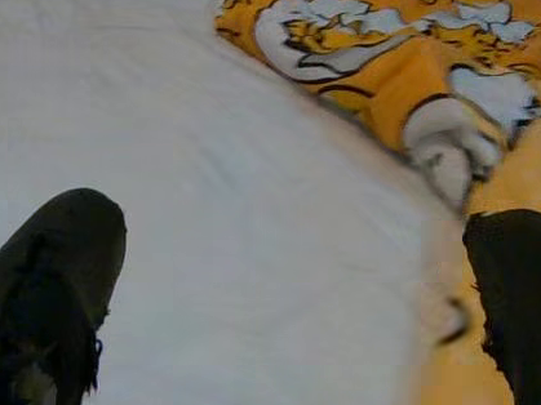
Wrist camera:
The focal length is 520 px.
What is the distance between the camera and the surface at (471, 61), in centimeters? Format: JSON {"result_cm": 49.9}
depth from camera for the surface at (340, 240)
(Unit: centimeters) Format: JSON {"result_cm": 38.4}
Please tell me the depth of the surface at (380, 316) as seen from the camera. (Unit: centimeters) Format: JSON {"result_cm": 33.3}
Between the surface at (471, 61) and the surface at (340, 240), how far is it, in centimeters? Format: JSON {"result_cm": 24.5}
Which is farther away in this picture, the surface at (491, 174) or the surface at (226, 44)? Format: JSON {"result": "surface at (226, 44)"}
whether the surface at (292, 394) is farther from the viewer than the surface at (421, 142)
Format: JSON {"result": false}
What is the distance between the surface at (491, 174) and the surface at (380, 316), measured point to point, in centimeters? Format: JSON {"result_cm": 14.1}
